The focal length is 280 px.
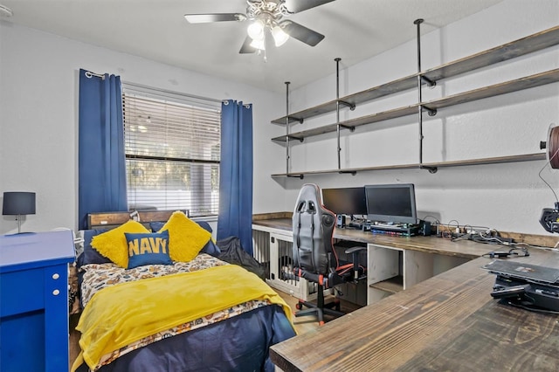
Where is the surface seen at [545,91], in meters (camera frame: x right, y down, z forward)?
(1.90, -0.68, 2.00)

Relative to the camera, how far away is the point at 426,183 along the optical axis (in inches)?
105

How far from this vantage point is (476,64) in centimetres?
225

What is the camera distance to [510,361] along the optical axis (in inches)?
22.3

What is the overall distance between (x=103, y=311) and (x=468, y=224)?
271 centimetres

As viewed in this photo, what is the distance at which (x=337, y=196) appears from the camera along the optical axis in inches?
125

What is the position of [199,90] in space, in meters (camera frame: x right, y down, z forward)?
(-0.99, -1.19, 3.50)

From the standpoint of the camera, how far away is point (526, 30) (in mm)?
2080

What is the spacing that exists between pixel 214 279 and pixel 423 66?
2.64 metres

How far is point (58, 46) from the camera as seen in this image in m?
2.66

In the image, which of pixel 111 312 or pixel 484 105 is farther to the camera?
pixel 484 105

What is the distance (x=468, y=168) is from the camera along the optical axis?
2381 millimetres

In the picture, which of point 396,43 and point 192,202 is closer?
point 396,43

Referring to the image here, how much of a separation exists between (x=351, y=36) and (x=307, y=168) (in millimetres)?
1724

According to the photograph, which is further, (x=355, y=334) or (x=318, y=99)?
(x=318, y=99)

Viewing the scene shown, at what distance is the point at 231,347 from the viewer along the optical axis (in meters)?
1.53

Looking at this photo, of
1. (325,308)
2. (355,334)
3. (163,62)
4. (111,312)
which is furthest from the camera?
(163,62)

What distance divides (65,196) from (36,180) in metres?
0.25

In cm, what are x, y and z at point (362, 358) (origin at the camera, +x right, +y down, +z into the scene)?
(17, 36, 59)

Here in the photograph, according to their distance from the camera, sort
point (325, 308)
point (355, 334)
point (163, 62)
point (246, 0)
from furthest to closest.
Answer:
1. point (163, 62)
2. point (325, 308)
3. point (246, 0)
4. point (355, 334)

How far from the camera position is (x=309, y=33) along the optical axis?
6.88 feet

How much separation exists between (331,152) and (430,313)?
114 inches

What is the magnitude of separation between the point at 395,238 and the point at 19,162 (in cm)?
330
